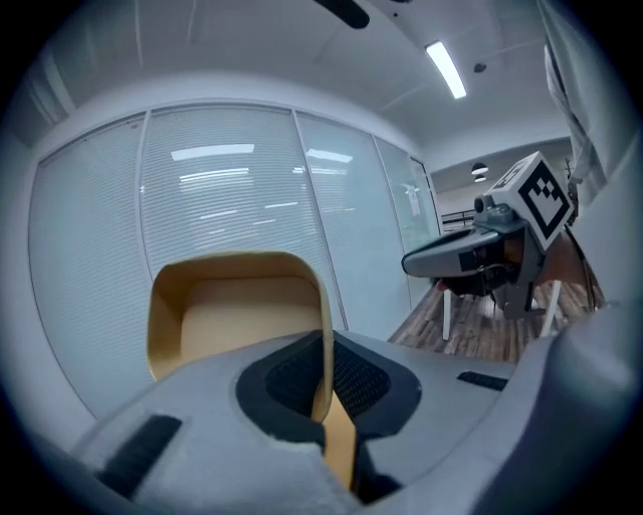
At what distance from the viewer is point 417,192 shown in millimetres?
2106

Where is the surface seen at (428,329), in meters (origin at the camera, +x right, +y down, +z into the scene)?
(1.089, 0.747, 1.295)

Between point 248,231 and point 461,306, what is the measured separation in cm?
226.5

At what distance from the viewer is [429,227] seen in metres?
2.317

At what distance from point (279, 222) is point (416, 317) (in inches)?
70.12

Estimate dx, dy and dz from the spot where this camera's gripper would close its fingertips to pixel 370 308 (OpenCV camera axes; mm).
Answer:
(415, 403, 1171)

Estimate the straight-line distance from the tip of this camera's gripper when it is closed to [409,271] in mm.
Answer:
112

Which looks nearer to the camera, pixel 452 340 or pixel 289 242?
pixel 289 242

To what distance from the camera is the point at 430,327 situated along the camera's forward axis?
1.313 meters

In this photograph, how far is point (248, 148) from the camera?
751mm

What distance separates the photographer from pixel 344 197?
1.160 metres

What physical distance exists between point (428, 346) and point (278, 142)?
6.641 ft

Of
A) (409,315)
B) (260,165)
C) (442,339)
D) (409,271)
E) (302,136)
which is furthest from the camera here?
(409,315)

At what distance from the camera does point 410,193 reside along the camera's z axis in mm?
1922

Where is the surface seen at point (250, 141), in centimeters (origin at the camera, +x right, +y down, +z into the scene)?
(-44.5, -71.6, 75.5)

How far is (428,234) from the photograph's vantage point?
2.252 m

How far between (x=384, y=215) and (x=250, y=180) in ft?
4.127

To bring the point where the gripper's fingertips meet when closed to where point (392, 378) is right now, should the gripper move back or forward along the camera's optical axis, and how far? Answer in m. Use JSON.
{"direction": "back", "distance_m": 0.064}

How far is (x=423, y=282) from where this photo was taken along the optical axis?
77.67 inches

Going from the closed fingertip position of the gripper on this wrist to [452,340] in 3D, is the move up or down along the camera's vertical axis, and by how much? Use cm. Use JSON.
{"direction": "down", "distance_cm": 70.3}

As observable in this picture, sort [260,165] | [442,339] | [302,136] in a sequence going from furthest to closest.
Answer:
1. [442,339]
2. [302,136]
3. [260,165]

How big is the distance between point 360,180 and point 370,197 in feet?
0.614

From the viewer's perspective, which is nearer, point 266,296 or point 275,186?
point 266,296

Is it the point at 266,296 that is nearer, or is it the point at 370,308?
the point at 266,296

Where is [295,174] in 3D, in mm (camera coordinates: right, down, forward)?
(-178, -550, 933)

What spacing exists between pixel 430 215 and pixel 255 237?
2.943 m

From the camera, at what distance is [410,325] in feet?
4.815
